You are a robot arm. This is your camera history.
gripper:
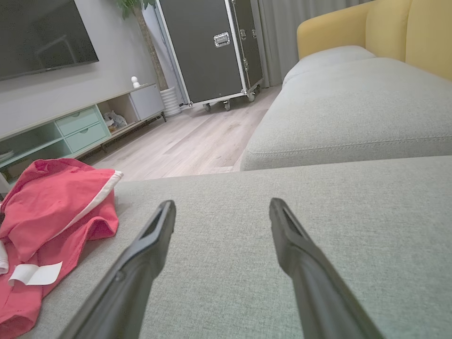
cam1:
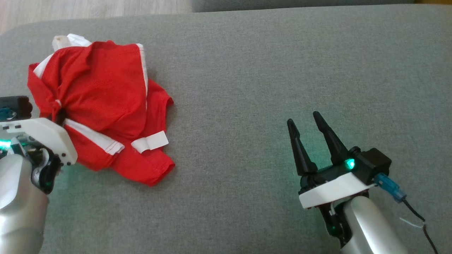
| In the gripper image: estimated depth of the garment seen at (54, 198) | 11.6 in |
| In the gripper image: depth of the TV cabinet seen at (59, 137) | 73.5 in |
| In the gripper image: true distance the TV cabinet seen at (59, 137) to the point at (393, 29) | 93.9 in |
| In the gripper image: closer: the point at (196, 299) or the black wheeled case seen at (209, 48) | the point at (196, 299) |
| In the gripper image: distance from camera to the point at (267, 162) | 21.4 in |
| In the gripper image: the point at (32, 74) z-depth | 76.1 in |
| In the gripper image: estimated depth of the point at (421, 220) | 7.9 in |
